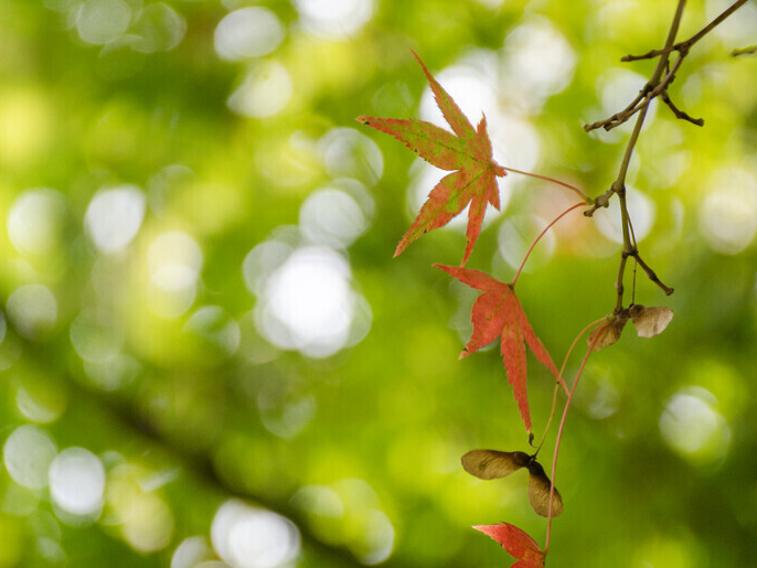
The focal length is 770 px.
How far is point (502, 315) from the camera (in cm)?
20.4
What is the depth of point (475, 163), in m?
0.196
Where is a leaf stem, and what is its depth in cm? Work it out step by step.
Pixel: (558, 439)
Endpoints: (543, 554), (595, 321)
Size in the image = sqrt((595 - 543)^2 + (554 - 321)^2) = 239 px
Real size ≈ 5.6 cm
Depth = focal length * real size / size in the image = 770 * 5.6 / 239 = 18.0 cm
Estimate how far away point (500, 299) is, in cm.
20.4
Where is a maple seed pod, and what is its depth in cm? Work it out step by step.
Pixel: (509, 465)
Endpoints: (469, 451), (561, 500)
Size in the image = sqrt((561 - 469)^2 + (500 - 451)^2) = 104 px
Real size ≈ 2.5 cm
Depth = focal length * real size / size in the image = 770 * 2.5 / 104 = 18.5 cm
